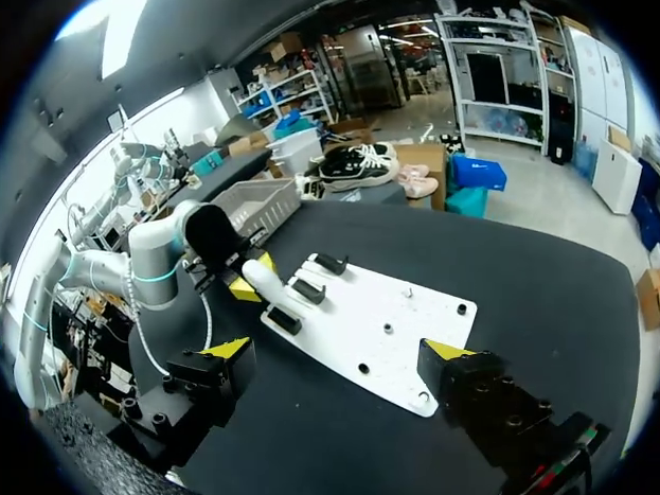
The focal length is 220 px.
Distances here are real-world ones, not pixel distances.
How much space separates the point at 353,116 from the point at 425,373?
407.7 centimetres

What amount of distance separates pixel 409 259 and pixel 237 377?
0.32 m

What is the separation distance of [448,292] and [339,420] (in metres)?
0.23

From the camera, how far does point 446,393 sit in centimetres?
6.2

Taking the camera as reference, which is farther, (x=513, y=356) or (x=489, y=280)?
(x=489, y=280)

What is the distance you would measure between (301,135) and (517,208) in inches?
73.27

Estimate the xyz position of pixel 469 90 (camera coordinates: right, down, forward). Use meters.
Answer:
(1.699, -1.995, 1.857)

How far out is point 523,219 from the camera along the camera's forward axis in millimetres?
1158

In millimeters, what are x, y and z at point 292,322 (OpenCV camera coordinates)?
(-52, 104, 295)

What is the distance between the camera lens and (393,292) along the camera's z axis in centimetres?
30.6

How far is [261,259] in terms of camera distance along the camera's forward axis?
0.859ft

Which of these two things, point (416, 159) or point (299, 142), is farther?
point (299, 142)

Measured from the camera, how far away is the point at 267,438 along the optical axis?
0.677ft

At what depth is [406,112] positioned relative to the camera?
12.338ft

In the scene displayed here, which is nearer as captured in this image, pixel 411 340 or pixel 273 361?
pixel 411 340

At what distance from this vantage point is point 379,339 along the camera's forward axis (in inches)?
10.25

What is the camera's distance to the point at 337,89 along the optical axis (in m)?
2.73

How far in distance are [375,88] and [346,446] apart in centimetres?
528.5

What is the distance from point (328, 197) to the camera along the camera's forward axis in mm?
846

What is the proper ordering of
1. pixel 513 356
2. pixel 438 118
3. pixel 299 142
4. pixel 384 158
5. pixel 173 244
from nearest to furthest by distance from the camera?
1. pixel 513 356
2. pixel 173 244
3. pixel 384 158
4. pixel 299 142
5. pixel 438 118

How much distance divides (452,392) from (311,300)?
0.931 ft

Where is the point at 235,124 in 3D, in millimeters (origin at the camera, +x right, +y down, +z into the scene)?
(-1784, -2339, 3500)

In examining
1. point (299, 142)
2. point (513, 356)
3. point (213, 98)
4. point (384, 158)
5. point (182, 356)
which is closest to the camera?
point (182, 356)
